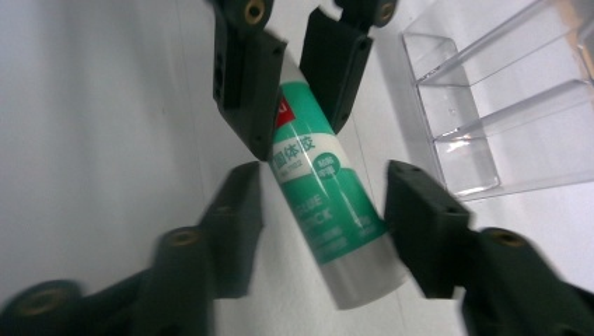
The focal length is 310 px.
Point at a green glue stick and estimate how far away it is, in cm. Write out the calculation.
Pixel: (341, 224)
Opposite edges: (281, 99), (376, 297)
Size in pixels = sqrt((376 - 281)**2 + (297 - 99)**2) = 220 px
True size ~ 6.4 cm
Depth = focal length * true size / size in pixels = 310 * 6.4 / 220 = 9.0 cm
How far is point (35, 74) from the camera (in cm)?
12.1
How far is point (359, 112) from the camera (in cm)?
18.4
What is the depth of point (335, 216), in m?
0.09
